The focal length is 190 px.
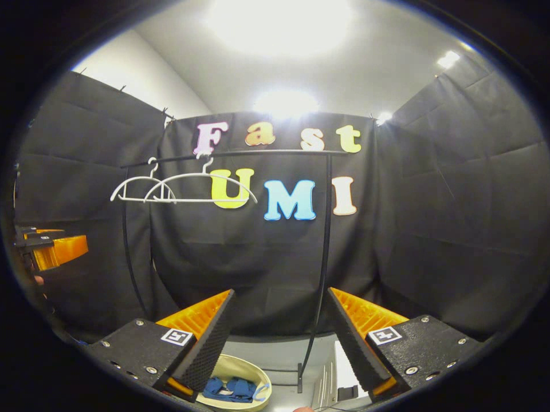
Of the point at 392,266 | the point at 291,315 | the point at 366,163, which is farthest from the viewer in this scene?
the point at 366,163

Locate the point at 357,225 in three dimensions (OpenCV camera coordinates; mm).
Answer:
(541, 142, 1118)

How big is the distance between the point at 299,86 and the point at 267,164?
6.298ft

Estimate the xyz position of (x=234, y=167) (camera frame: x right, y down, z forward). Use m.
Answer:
(-0.283, -0.307, 1.237)

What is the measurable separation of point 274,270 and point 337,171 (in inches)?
33.56

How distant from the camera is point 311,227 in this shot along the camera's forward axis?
1.150 m

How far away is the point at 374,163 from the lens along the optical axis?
116.5 cm

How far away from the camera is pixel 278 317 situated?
966 mm

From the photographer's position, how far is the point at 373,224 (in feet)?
3.605

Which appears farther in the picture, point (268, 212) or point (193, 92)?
point (193, 92)

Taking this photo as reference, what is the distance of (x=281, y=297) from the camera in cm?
100.3

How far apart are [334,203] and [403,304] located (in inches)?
33.00

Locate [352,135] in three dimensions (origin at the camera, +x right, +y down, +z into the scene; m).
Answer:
(0.587, -0.619, 1.232)

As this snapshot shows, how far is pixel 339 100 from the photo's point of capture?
2340mm

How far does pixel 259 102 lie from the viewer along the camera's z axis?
8.540 ft

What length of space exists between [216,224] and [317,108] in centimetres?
275.4

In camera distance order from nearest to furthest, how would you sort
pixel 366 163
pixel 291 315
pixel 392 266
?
pixel 392 266 < pixel 291 315 < pixel 366 163

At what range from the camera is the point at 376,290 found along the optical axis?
3.175 feet

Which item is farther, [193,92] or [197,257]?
[193,92]

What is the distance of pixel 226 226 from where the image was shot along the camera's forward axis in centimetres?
110.7

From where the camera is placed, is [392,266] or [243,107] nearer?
[392,266]

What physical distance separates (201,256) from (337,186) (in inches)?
40.30

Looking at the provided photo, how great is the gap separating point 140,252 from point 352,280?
1.414 m
